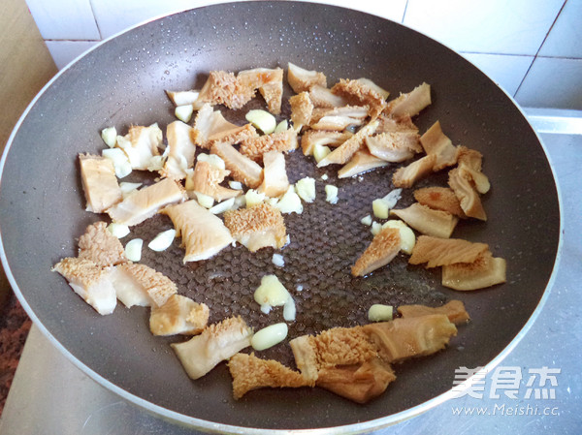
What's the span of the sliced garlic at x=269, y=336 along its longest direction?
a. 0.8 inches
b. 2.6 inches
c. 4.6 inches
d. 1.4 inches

a

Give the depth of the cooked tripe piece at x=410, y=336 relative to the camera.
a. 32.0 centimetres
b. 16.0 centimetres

a

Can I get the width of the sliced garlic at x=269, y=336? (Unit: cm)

1.1 centimetres

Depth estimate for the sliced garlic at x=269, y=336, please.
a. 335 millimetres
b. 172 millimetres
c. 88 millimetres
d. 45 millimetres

a

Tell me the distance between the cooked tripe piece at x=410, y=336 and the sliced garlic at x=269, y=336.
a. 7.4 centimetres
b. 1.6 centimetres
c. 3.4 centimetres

a

